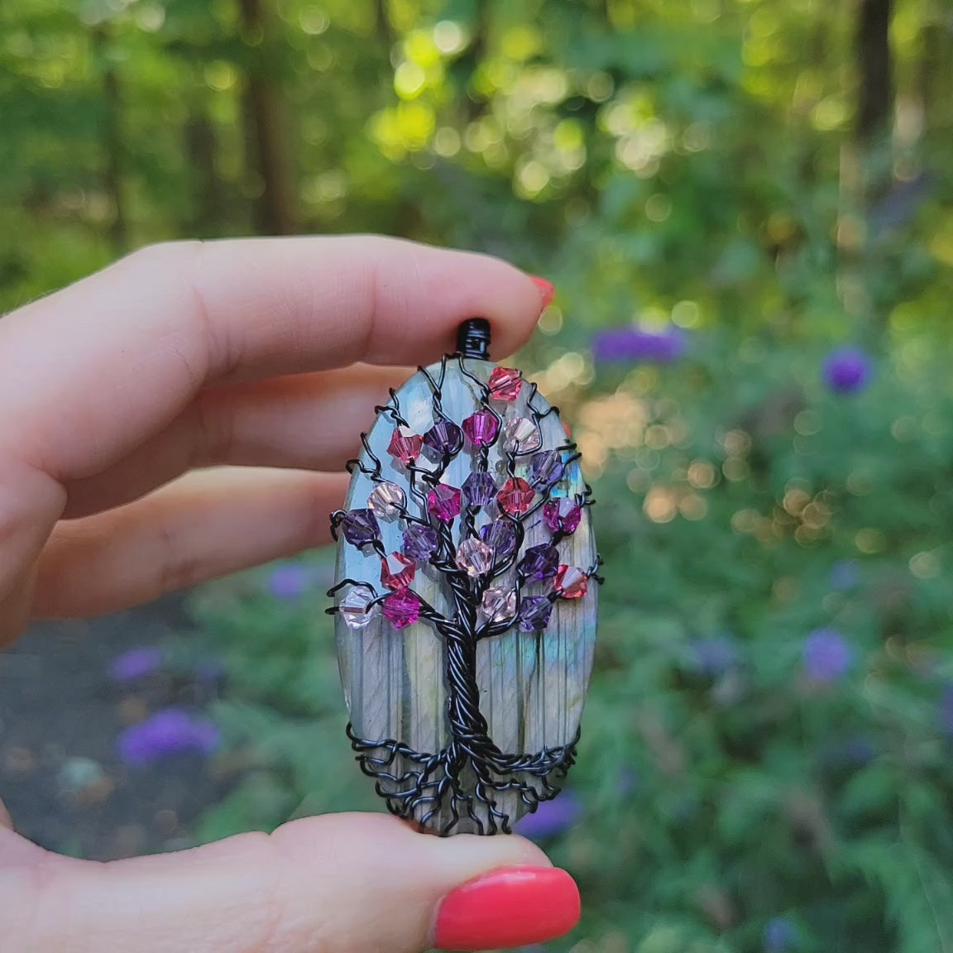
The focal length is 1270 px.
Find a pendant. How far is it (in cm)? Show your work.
Pixel: (465, 596)
Edges: (465, 829), (469, 322)
Apparent span = √((469 - 465)² + (829 - 322)²) = 507 px
Physical span ≈ 5.7 cm
Depth = focal length × physical span / apparent span = 1270 × 5.7 / 507 = 14.3 cm
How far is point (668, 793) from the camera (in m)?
0.181
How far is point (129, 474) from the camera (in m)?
0.172
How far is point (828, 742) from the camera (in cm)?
18.7
